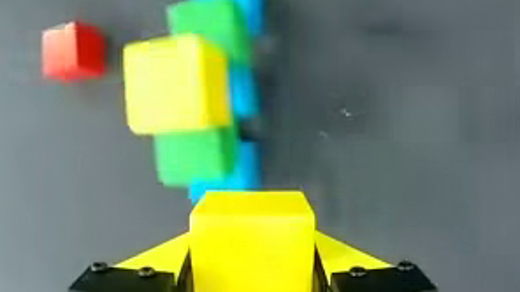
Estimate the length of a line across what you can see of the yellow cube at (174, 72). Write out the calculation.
Actual span ≈ 3.2 cm
Endpoints: (171, 37), (181, 130)
Span in the image = sqrt((181 - 171)^2 + (130 - 37)^2) = 94 px
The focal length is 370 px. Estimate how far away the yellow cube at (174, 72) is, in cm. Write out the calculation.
Distance from the camera = focal length * actual span / span in the image = 370 * 3.2 / 94 = 12.6 cm
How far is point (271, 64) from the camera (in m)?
0.21
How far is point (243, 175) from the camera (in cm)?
18.3
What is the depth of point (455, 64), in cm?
18.9
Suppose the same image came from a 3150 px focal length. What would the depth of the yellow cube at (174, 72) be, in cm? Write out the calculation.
Distance from the camera = focal length * actual span / span in the image = 3150 * 3.2 / 94 = 107.2 cm
